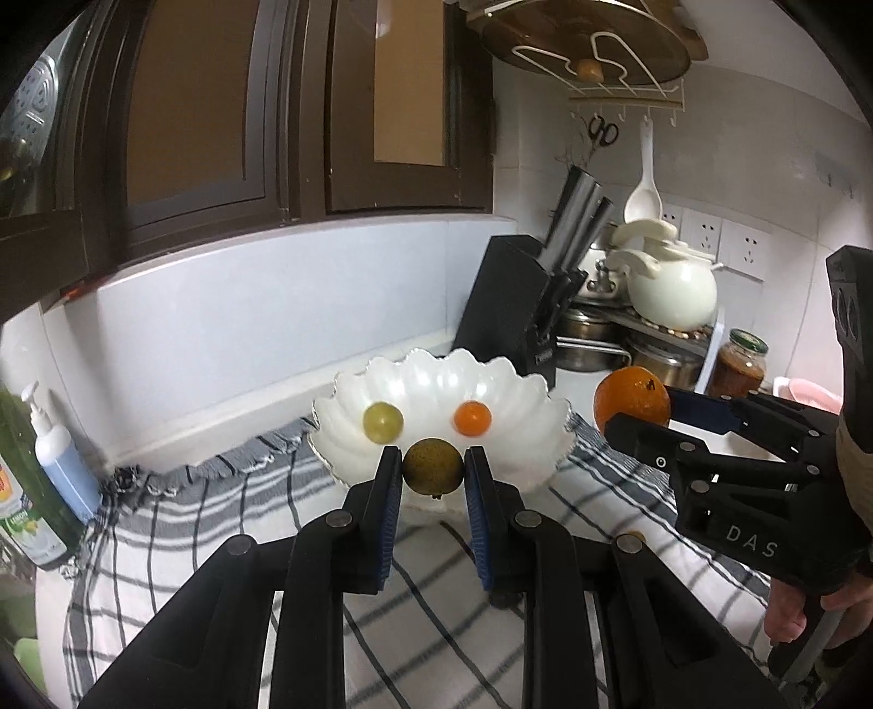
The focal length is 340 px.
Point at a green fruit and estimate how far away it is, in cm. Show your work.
Pixel: (431, 463)
Edges: (426, 495), (440, 439)
Size in pixels = sqrt((440 - 426)^2 + (495 - 439)^2) = 58 px
True size: about 2.1 cm
Distance = focal length * true size / size in pixels = 340 * 2.1 / 58 = 12.3 cm
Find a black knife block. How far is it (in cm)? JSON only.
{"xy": [504, 311], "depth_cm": 44.3}
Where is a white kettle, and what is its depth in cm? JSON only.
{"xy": [671, 281], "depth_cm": 37.5}
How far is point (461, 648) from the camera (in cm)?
18.7
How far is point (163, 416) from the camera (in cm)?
31.9
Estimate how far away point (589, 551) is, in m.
0.064
